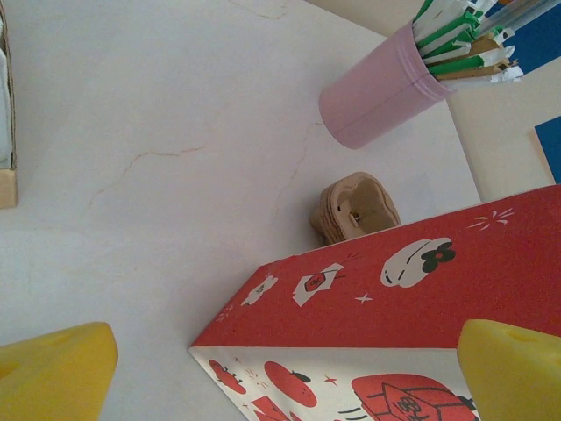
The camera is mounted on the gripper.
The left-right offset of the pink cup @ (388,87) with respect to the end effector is 12.6 cm to the right.
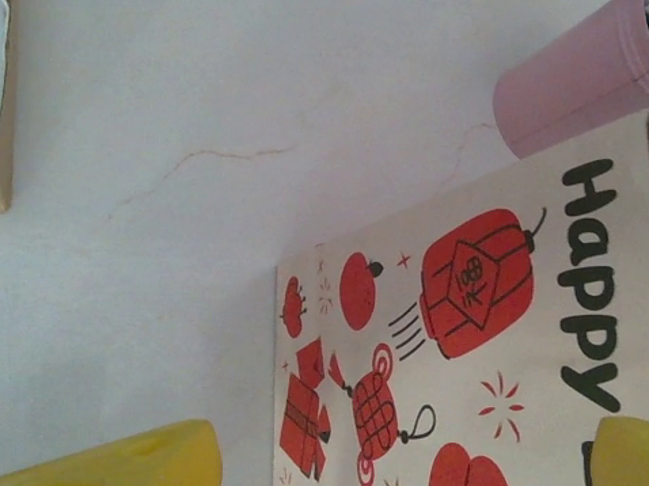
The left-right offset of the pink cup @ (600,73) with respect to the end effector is 14.6 cm to the right.
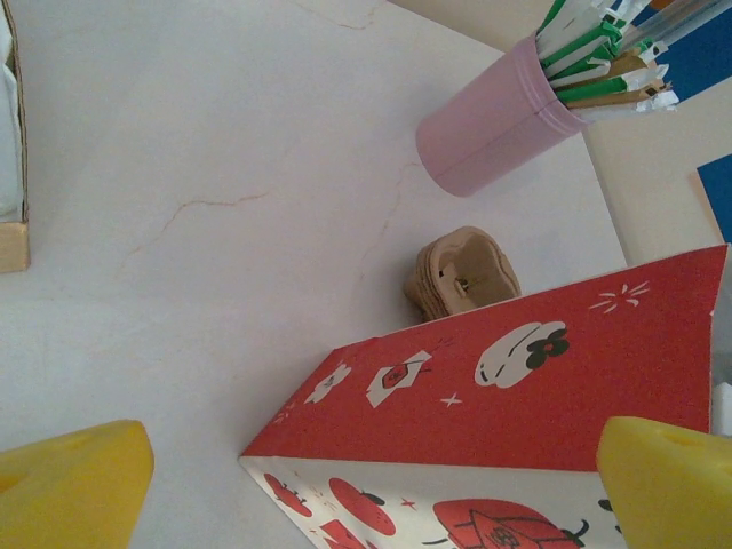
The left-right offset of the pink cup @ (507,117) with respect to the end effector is 12.7 cm to the right.
